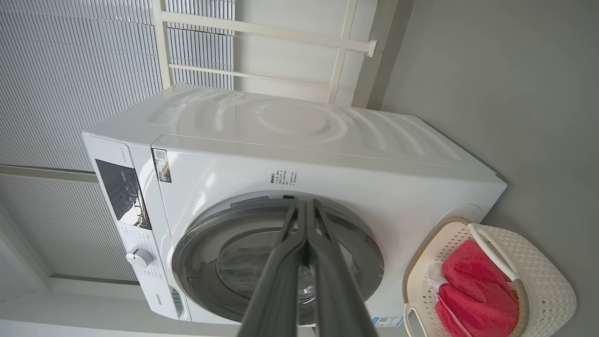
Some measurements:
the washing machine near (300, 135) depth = 49.1 centimetres.
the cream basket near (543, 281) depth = 30.3 centimetres.
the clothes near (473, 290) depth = 38.4 centimetres.
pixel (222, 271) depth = 54.1 centimetres.
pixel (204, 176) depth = 41.0 centimetres.
